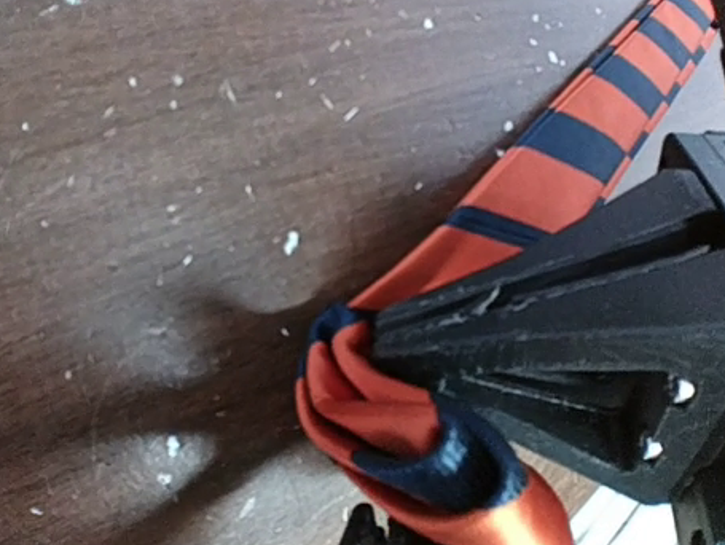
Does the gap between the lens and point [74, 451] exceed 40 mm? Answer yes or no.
yes
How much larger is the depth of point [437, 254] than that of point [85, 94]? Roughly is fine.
46 mm
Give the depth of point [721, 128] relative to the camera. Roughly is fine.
298 mm
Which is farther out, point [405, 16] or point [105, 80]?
point [405, 16]
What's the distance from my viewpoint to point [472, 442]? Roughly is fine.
77 mm
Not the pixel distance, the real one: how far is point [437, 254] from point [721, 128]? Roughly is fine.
293 mm
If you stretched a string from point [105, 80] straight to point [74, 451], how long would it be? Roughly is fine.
71 mm
